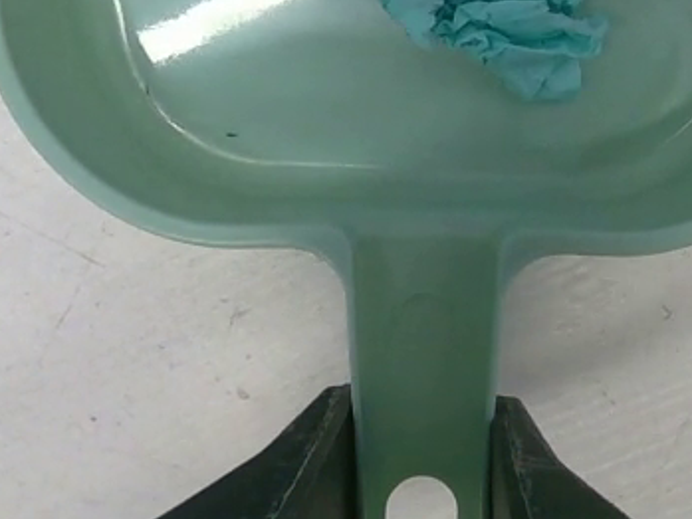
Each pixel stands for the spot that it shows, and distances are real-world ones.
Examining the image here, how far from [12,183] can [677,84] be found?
138 mm

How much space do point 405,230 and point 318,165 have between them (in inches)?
1.25

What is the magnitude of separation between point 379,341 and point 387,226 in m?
0.021

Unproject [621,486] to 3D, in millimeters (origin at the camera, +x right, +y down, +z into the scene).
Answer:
(68, 56, 182)

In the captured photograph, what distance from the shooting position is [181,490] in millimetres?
195

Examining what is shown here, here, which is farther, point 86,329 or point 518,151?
point 86,329

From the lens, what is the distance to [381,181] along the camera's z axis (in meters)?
0.157

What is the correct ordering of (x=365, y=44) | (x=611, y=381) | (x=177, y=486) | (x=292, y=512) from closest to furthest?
(x=292, y=512) < (x=365, y=44) < (x=611, y=381) < (x=177, y=486)

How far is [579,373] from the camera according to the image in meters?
0.174

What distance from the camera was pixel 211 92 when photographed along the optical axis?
158 mm

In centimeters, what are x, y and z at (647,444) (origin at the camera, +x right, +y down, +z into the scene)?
(7.3, 4.5, 17.8)

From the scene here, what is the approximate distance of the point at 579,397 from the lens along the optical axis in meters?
0.176

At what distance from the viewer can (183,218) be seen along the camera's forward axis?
0.434 ft

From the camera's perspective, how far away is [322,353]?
18.0 centimetres

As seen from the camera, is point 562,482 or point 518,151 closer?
point 562,482

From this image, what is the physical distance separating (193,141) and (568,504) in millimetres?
105

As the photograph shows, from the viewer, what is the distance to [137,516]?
19.9 centimetres

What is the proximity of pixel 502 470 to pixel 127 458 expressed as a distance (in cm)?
12.0

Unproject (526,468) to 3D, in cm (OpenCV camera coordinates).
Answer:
(2.4, 2.8, 9.9)

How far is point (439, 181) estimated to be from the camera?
15.6cm

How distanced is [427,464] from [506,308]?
0.051m

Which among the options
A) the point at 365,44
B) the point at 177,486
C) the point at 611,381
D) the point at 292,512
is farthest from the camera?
the point at 177,486

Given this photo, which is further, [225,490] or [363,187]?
[363,187]
